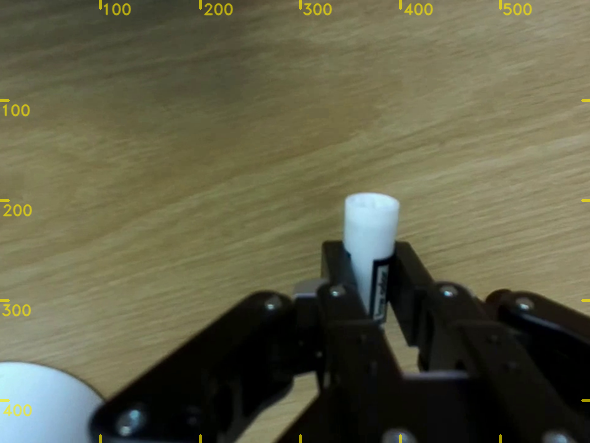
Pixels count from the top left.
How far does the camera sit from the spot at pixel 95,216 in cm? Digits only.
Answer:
18.9
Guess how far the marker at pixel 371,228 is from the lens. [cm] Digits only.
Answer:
14.8
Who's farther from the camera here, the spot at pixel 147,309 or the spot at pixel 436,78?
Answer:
spot at pixel 147,309
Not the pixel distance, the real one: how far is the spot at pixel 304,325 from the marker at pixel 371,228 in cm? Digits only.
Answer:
4.4
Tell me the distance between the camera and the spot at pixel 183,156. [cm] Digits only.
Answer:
17.9
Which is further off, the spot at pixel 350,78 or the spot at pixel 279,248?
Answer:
spot at pixel 279,248
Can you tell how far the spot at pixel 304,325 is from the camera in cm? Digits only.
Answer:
12.1
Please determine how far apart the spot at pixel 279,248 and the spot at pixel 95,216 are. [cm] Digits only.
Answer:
7.9
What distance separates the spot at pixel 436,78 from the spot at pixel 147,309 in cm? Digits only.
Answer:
16.1
